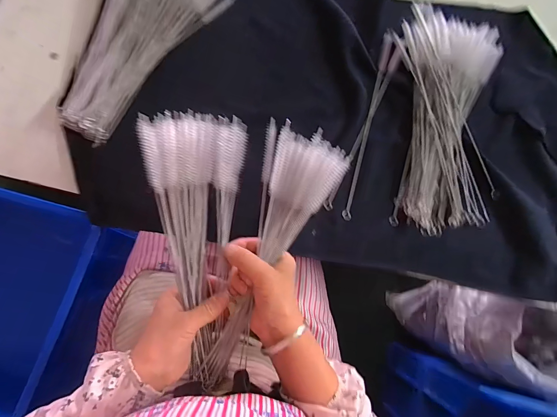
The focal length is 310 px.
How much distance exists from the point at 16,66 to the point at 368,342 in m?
1.103

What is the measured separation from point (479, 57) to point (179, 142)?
1.506ft

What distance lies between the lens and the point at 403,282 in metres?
1.063

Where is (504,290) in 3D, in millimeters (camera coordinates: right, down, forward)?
(310, 113, 425)

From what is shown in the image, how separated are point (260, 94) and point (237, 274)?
28.5 cm

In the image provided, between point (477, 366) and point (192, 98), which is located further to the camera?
point (477, 366)

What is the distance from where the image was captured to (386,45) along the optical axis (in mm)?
481

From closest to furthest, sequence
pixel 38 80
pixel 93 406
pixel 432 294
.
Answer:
1. pixel 93 406
2. pixel 38 80
3. pixel 432 294

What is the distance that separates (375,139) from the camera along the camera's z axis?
45.8 centimetres

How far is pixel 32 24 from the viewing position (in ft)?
1.459

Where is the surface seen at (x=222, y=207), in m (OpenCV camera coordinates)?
(-0.060, -0.001, 0.333)

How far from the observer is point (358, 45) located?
47.0 centimetres

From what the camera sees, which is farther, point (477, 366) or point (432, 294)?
point (432, 294)

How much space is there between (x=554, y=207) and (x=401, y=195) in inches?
9.74

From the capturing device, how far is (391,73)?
0.477 metres

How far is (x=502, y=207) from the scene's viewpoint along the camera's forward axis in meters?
0.444

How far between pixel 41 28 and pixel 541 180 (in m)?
0.767

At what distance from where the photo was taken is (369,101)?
46.8 centimetres

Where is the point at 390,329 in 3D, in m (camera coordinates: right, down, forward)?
(0.381, 0.412, 1.055)

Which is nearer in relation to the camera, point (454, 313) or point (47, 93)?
point (47, 93)

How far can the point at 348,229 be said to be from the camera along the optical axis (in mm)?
432

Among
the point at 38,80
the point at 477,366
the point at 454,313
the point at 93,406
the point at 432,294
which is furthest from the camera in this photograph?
the point at 432,294

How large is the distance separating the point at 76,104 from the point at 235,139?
0.244 m
